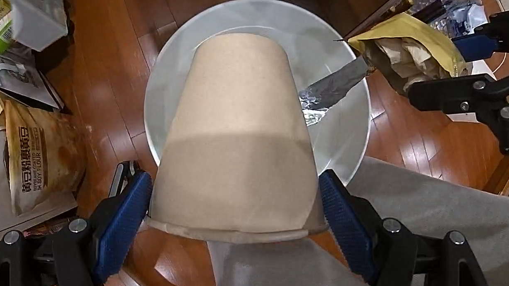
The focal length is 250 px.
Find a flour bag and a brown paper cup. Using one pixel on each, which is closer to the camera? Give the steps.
Flour bag: at (41, 155), depth ~ 49.4 cm
Brown paper cup: at (235, 130), depth ~ 9.3 cm
Compare the depths: 9.3 < 49.4
Closer: brown paper cup
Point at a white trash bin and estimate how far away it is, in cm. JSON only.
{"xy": [342, 147], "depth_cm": 32.0}
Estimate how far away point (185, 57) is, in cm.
32.1
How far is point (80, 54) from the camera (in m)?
0.761
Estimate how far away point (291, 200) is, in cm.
8.5
